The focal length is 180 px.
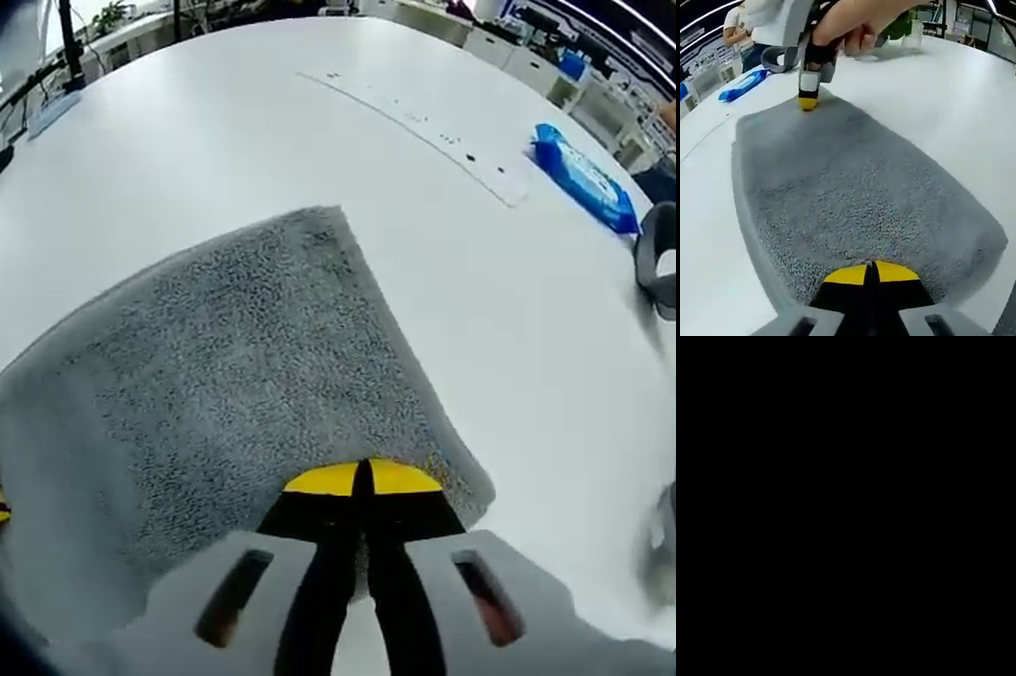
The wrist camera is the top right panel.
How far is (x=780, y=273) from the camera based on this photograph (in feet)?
0.348

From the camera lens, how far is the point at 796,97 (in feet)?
1.000

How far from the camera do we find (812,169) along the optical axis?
16.9 cm

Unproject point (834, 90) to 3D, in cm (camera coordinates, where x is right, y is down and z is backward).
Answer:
(-3.1, -15.3, -32.4)

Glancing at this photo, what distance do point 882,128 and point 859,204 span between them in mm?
107

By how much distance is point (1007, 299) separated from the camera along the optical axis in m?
0.068

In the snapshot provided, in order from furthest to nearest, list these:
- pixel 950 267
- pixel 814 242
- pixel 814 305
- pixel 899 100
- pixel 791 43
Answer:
1. pixel 899 100
2. pixel 791 43
3. pixel 814 242
4. pixel 950 267
5. pixel 814 305

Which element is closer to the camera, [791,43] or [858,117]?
[791,43]

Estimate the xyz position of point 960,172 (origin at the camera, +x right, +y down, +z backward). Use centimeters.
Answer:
(12.0, 0.3, -16.1)

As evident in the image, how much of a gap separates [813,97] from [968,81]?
399 mm

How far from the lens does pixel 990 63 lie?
1.844ft

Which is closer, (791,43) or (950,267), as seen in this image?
(950,267)

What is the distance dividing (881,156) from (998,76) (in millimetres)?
673

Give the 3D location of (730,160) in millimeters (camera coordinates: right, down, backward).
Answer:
(-187, -15, -232)

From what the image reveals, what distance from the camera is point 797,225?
132 millimetres

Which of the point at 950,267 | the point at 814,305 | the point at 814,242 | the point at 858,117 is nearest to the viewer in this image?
the point at 814,305

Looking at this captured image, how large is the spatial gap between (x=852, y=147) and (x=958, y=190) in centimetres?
11.2

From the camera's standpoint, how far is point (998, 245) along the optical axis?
0.323 ft

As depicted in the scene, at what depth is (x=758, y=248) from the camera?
12.5 centimetres

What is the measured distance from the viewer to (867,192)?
0.471 ft

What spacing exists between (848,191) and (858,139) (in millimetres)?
70

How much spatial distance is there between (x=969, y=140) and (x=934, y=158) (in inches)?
2.87

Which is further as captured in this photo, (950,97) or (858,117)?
(950,97)
